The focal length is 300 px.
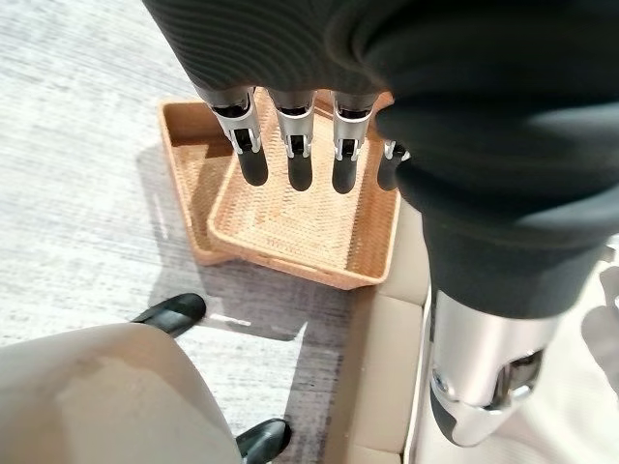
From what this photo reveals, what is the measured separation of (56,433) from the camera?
14.3 centimetres

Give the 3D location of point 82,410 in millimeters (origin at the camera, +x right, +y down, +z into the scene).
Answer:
(-125, 87, 160)

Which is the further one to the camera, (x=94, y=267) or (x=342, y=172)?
(x=94, y=267)

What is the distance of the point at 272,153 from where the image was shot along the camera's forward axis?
54.5cm

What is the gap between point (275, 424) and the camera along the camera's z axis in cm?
57.5

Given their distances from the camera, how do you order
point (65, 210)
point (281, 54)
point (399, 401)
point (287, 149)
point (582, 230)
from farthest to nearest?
point (65, 210), point (399, 401), point (287, 149), point (281, 54), point (582, 230)

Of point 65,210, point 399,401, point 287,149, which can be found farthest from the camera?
point 65,210

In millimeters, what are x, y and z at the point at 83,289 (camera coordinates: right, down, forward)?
(-403, 70, 521)

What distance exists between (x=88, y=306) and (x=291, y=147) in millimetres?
544

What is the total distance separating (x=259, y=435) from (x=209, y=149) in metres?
0.565

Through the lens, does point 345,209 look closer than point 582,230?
No

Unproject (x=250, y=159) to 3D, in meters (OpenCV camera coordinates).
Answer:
(-0.037, -0.049, 0.165)

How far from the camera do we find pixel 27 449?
0.131 metres

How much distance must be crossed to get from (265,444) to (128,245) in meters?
0.445

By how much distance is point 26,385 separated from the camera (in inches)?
6.17

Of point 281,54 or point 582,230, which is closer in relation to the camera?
point 582,230

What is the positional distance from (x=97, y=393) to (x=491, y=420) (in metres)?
0.203

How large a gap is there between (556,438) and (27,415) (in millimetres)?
449

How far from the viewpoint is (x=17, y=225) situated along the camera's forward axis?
0.504 metres

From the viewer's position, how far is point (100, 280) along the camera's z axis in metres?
0.532

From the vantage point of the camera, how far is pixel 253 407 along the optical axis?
1.913 ft

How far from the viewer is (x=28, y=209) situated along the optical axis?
51.3 centimetres

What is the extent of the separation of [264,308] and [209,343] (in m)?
0.121
